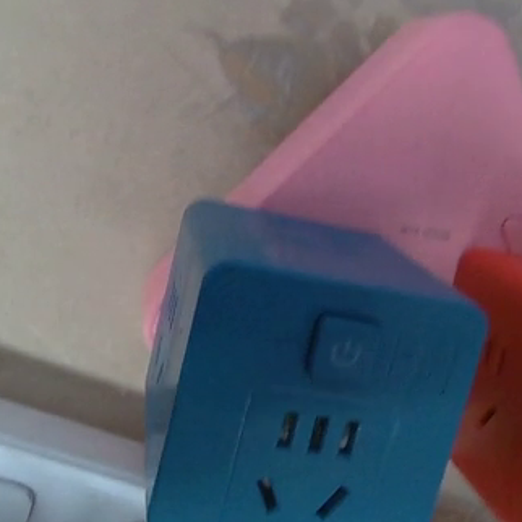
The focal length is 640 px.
Would the socket at column 36, row 498 sit on the right once the photo is rotated through 180 degrees? Yes.
For a person standing where the camera is and facing the same way, which hand, left or right, is nearer to the socket at column 36, row 498? Left.
